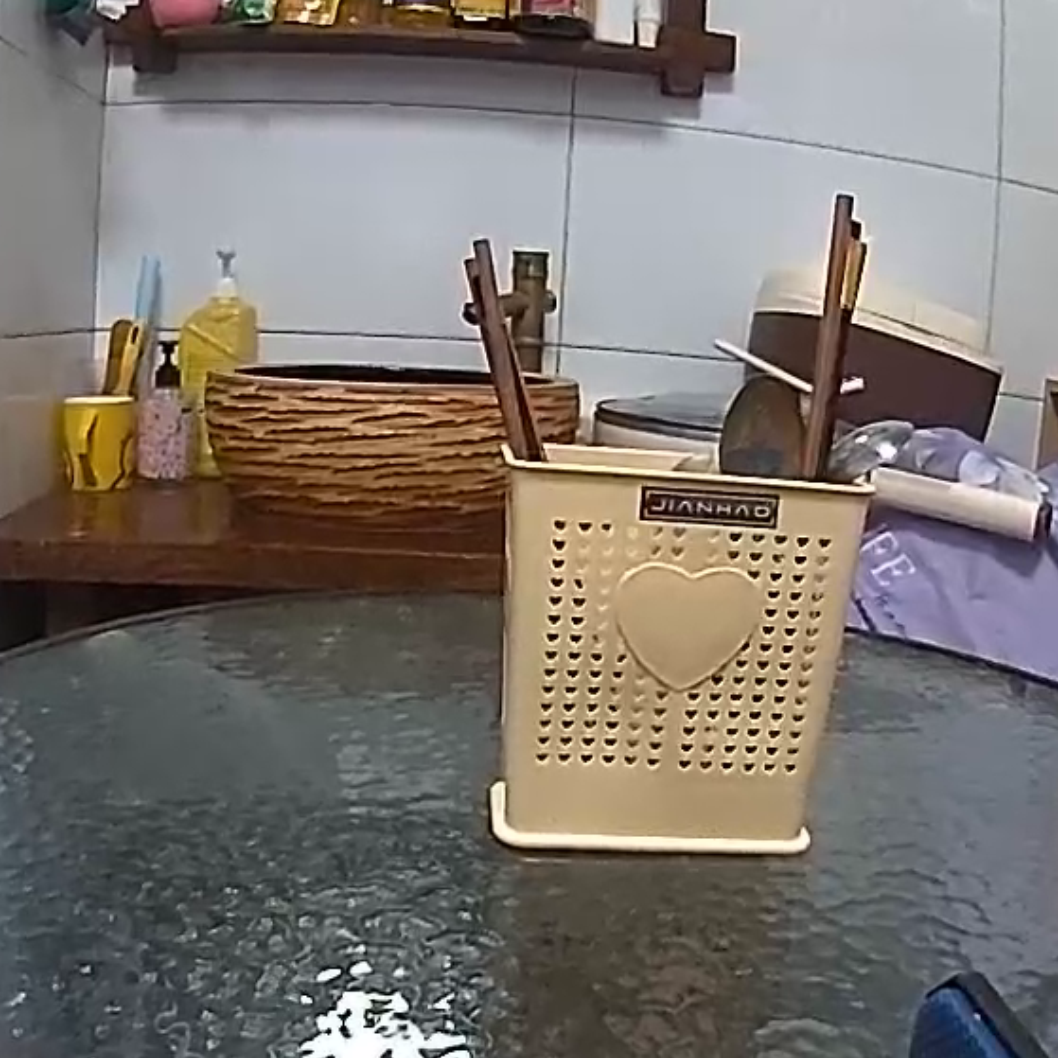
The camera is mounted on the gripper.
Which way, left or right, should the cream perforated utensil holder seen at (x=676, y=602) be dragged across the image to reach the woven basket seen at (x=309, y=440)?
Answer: left
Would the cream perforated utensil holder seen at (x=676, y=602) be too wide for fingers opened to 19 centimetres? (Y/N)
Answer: N
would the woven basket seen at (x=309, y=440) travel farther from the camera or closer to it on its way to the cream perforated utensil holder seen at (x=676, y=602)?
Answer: closer
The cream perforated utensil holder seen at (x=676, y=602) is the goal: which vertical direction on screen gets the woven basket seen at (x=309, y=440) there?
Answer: down
